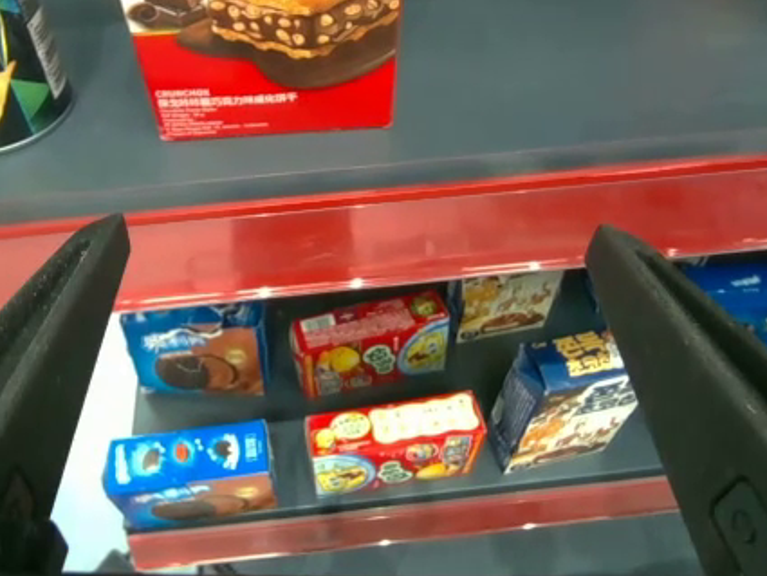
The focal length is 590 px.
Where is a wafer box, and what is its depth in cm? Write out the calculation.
Location: (264, 20)
Edges: (134, 41), (397, 41)
Apparent span = 397 - 134 = 263 px
Physical span ≈ 9.4 cm
Distance from the camera = focal length × physical span / apparent span = 590 × 9.4 / 263 = 21.1 cm
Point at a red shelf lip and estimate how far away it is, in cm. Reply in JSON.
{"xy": [529, 510], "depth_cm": 54.8}
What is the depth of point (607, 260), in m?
0.119
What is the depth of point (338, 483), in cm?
51.6
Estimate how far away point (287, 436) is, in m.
0.570
